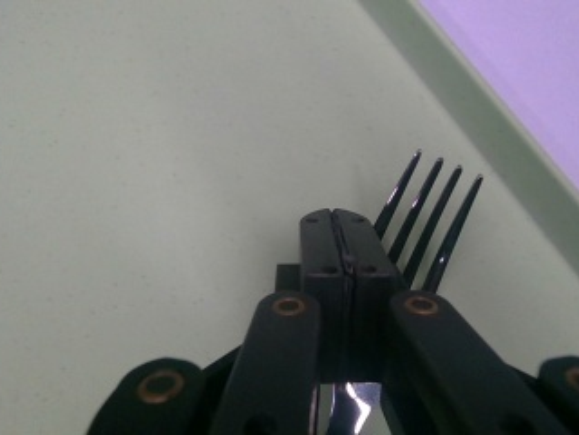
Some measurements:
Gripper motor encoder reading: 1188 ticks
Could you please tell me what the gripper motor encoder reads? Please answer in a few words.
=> 1188 ticks
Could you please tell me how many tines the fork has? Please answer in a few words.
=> Four tines
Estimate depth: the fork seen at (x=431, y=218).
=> About 5 inches.
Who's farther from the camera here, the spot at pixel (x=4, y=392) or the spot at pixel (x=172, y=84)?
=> The spot at pixel (x=172, y=84).
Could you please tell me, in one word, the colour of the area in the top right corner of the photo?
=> Purple
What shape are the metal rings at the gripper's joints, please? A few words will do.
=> Round, like circles
